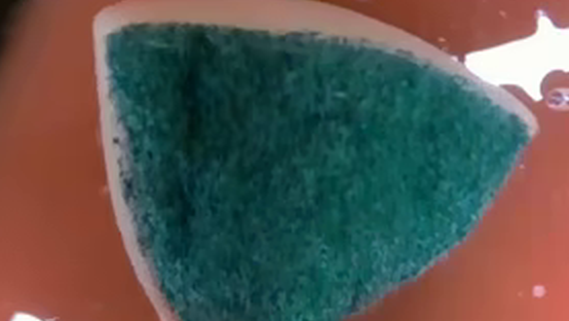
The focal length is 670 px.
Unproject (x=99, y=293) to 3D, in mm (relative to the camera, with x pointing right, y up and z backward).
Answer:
(-38, -27, -136)

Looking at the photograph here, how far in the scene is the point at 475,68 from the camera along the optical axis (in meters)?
0.122

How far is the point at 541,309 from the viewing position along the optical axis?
5.18 inches

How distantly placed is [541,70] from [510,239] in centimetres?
3.2

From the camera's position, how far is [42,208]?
0.132 meters

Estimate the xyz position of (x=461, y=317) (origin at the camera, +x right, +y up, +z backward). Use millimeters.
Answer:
(35, -31, -133)

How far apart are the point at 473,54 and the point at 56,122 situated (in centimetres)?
7.9

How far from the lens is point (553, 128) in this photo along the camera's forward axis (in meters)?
0.123

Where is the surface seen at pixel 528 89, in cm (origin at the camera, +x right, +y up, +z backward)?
(4.4, 1.3, -12.2)

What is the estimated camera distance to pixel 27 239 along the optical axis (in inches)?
5.26

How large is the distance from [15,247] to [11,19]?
46mm

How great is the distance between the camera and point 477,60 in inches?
4.78

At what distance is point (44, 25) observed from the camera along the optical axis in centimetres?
12.2

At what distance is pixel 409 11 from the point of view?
12.0 centimetres

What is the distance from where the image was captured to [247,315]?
0.253 ft

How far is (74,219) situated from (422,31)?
0.249ft
